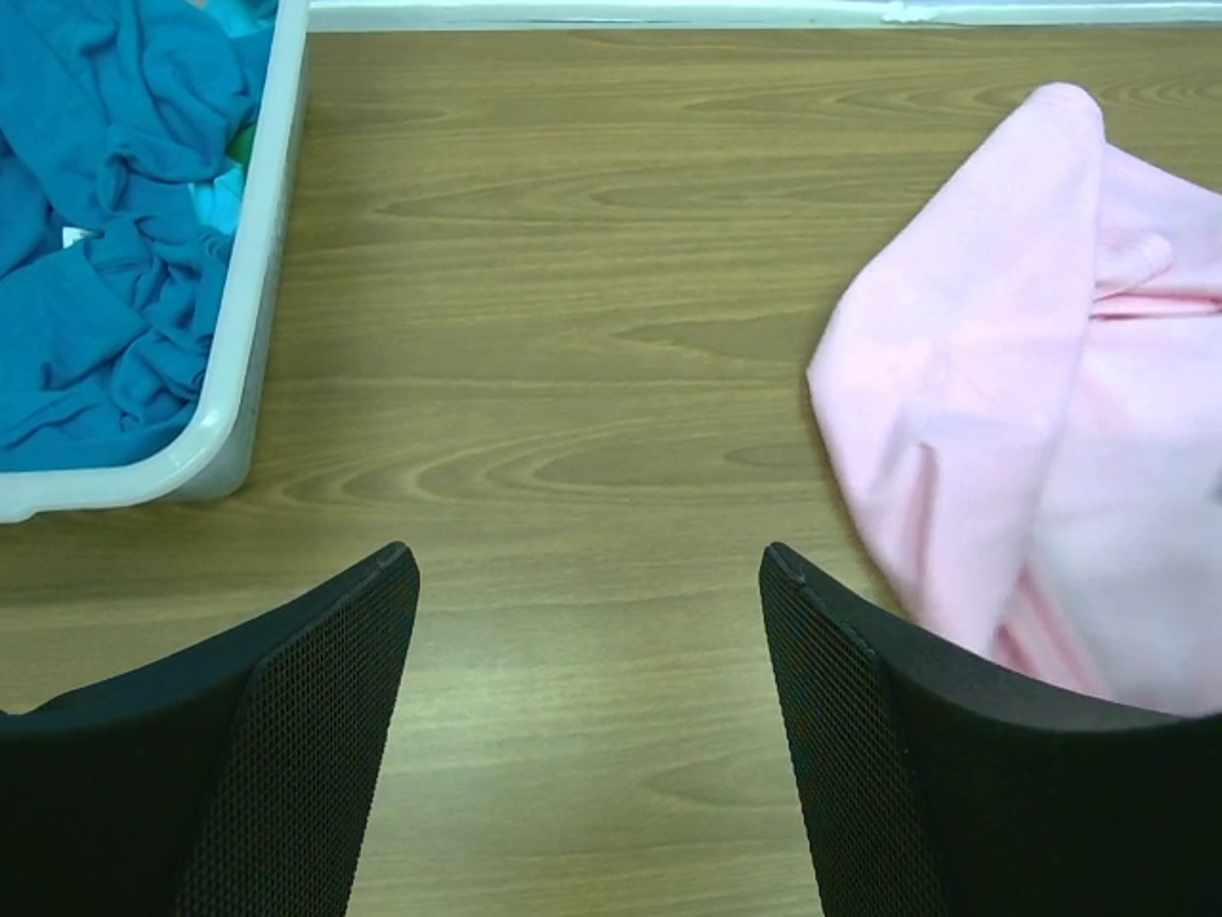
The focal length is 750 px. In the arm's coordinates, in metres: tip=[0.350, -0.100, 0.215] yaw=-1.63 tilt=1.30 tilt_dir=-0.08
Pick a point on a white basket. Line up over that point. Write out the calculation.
White basket: at (205, 463)
Spot straight below the gripper: (577, 694)
Offset right in the image ≈ -0.130 m
Offset up in the image ≈ 0.062 m
Image right, in the arm's axes = (cos(yaw), sin(yaw)) = (cos(-1.63), sin(-1.63)) = (-0.059, -0.998)
Image up, in the arm's axes = (-sin(yaw), cos(yaw)) = (0.998, -0.059)
Move = offset right × image right + offset up × image up = -0.130 × (-0.059, -0.998) + 0.062 × (0.998, -0.059) = (0.070, 0.126) m
Goal = tip + move = (0.350, -0.100) + (0.070, 0.126) = (0.420, 0.026) m
Length of the move = √(0.070² + 0.126²) = 0.144 m
Lined up already (within 0.02 m)? 0.144 ≥ 0.02, so no
